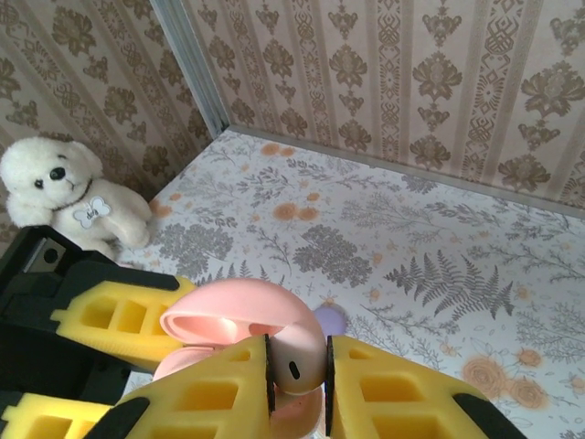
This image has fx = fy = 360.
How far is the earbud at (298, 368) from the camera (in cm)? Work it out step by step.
Actual size ≈ 1.8 cm
Edge pixels: (298, 322), (298, 394)
Size in pixels = 394 − 322 = 72 px
Distance from the camera = focal length × actual size / size in pixels = 360 × 1.8 / 72 = 9.0 cm
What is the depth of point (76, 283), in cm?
11.9
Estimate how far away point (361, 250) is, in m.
0.530
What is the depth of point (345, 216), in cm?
57.8
